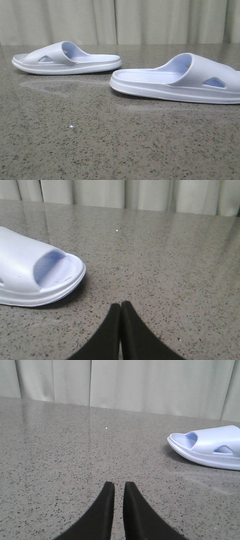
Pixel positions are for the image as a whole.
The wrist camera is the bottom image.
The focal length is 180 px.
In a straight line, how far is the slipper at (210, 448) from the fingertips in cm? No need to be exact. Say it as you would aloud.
Twenty-five centimetres.
